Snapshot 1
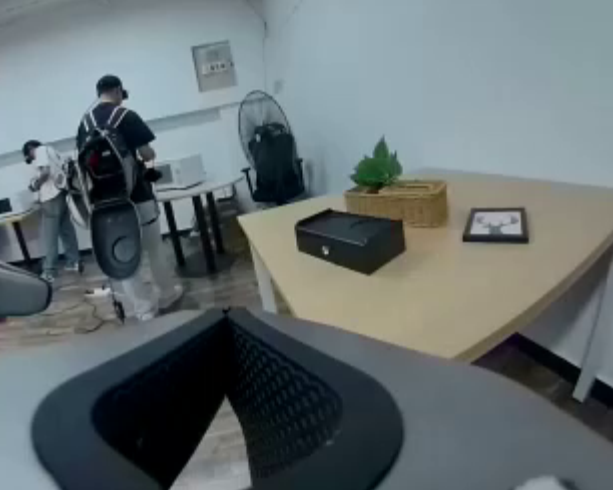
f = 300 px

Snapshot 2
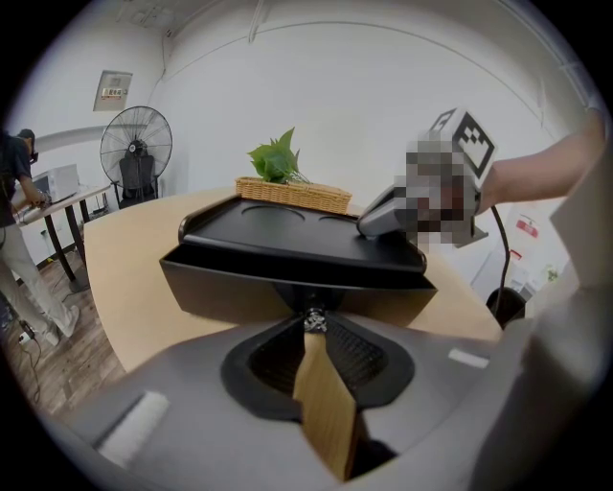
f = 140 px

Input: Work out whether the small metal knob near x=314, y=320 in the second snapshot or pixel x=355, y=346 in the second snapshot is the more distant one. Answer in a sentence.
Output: The small metal knob near x=314, y=320 in the second snapshot, it's more distant.
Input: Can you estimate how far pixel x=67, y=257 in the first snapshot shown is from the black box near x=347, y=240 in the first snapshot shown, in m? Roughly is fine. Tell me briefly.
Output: Best guess: 3.3 m.
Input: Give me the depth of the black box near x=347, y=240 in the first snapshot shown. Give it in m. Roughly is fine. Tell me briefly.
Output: Estimated at 0.7 m.
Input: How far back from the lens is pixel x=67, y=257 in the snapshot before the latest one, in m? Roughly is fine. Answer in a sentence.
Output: It's roughly 2.7 m from the lens.
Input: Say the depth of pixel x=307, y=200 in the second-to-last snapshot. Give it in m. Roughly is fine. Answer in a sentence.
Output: It's roughly 1.3 m from the lens.
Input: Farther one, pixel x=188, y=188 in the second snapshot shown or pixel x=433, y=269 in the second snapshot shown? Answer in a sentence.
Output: Pixel x=188, y=188 in the second snapshot shown is more distant.
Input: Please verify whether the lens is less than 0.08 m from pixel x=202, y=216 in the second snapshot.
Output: No
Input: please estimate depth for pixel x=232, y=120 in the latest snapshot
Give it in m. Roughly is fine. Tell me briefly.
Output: 0.9 m.
